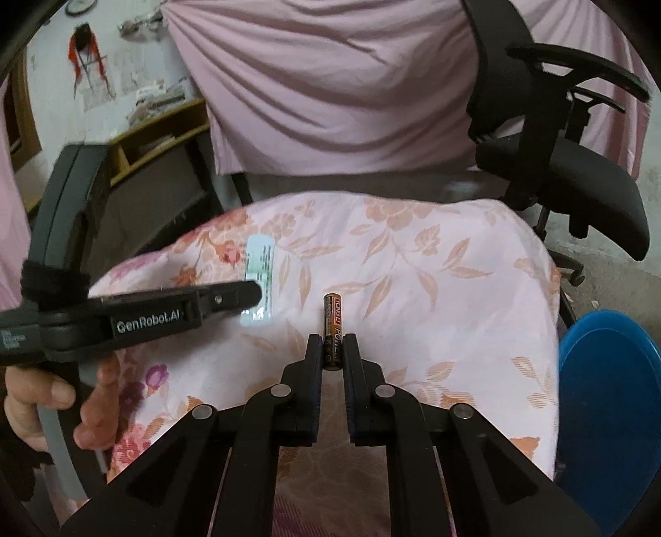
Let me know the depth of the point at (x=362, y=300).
Around 157 mm
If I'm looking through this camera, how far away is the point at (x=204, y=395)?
Around 124 mm
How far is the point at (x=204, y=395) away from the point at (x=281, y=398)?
Around 81 mm
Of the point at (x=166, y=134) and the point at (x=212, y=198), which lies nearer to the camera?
The point at (x=166, y=134)
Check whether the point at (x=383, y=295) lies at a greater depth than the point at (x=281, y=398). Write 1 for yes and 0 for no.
1
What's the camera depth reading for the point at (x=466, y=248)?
Around 154 mm
